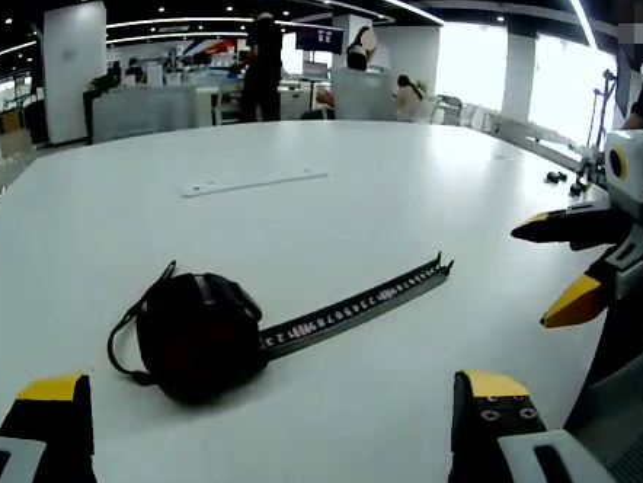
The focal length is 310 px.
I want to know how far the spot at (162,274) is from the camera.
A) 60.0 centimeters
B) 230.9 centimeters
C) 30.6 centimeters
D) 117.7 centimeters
C) 30.6 centimeters
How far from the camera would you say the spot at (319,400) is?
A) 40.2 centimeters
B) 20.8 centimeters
B) 20.8 centimeters
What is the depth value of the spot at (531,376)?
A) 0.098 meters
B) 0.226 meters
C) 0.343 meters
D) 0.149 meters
B) 0.226 meters
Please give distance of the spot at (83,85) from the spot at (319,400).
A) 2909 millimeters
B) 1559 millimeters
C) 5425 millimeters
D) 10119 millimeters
C) 5425 millimeters
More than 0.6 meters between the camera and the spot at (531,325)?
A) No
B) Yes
A) No
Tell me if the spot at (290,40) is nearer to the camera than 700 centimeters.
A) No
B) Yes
B) Yes
